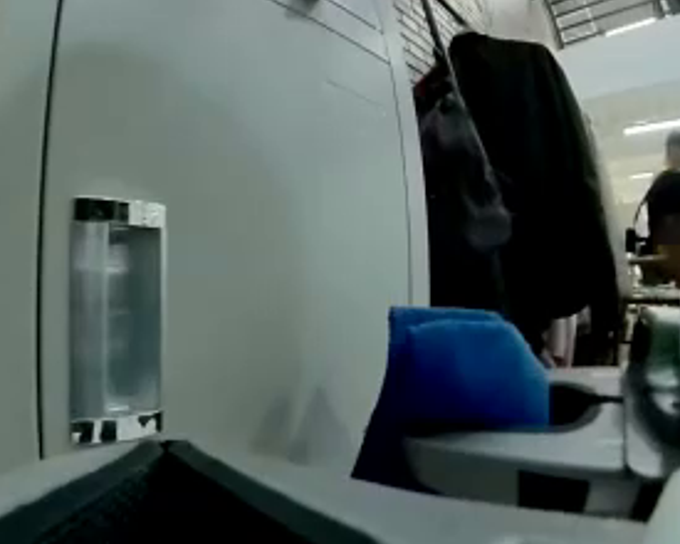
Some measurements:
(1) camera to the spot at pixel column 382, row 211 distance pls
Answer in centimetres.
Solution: Roughly 28.3 centimetres from the viewpoint.
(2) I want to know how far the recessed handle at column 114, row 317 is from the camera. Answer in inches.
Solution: That's 5.2 inches.
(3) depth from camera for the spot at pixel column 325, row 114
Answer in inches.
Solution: About 9.6 inches from the camera.
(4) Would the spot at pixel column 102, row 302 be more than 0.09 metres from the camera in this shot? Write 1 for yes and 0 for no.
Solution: 1
